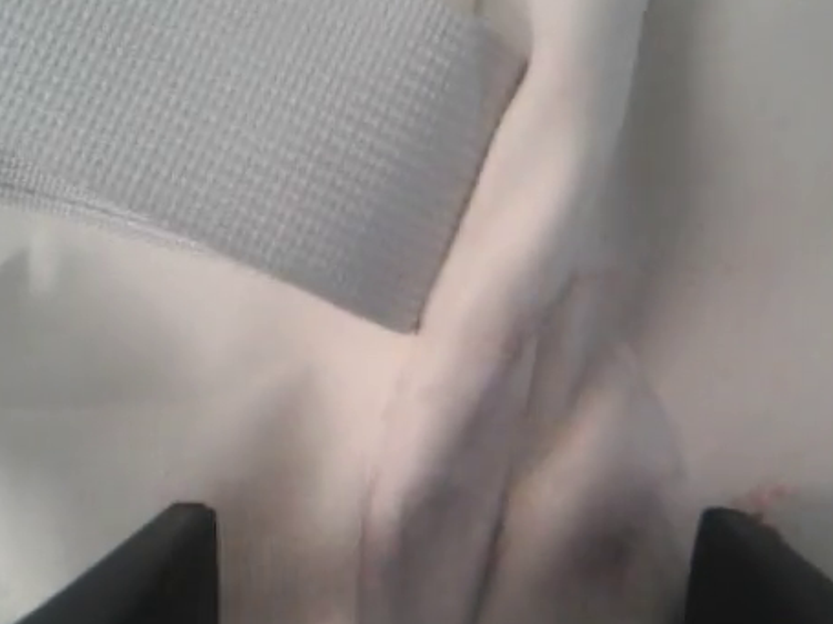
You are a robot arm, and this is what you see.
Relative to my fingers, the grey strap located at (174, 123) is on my left.
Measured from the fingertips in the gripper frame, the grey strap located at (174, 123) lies 3.4 cm to the left, 5.6 cm up and 0.7 cm forward.
